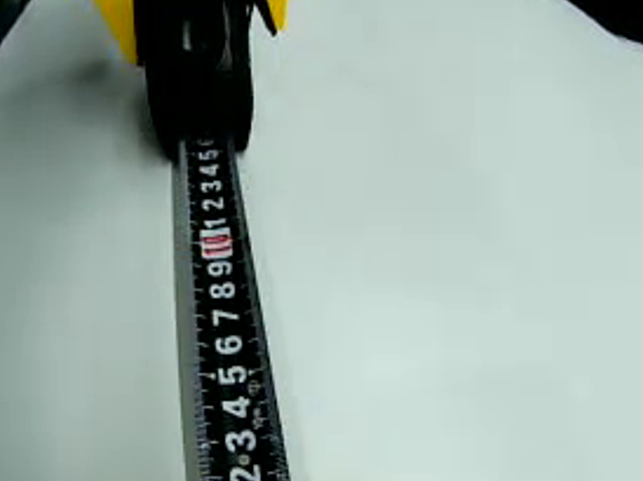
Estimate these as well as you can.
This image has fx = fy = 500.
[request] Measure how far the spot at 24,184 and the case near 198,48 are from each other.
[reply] Approximately 106mm.
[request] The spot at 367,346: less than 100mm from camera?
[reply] No.
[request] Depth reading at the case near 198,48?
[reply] Approximately 182mm.
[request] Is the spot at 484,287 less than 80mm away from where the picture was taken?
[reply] No.
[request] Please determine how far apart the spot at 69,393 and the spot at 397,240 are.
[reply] Approximately 132mm.
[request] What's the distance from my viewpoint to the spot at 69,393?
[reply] Approximately 141mm.
